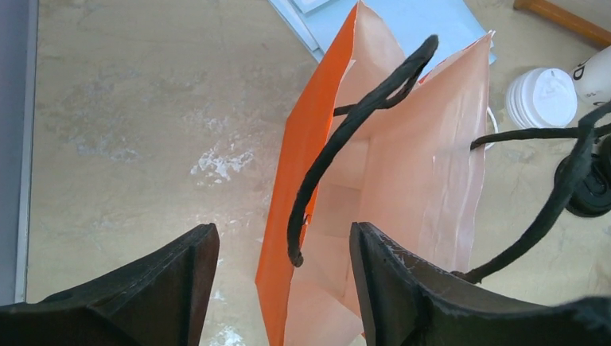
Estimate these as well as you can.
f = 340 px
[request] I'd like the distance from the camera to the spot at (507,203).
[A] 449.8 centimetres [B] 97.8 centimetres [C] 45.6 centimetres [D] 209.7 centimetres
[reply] C
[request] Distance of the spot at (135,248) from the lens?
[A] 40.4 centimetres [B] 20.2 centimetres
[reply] A
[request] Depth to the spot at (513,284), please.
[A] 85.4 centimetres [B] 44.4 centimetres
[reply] B
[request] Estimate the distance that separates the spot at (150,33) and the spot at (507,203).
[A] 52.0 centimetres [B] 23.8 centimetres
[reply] A
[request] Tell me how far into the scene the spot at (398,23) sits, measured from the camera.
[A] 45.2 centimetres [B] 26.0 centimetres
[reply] A
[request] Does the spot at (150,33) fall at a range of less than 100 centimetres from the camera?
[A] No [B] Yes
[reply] B
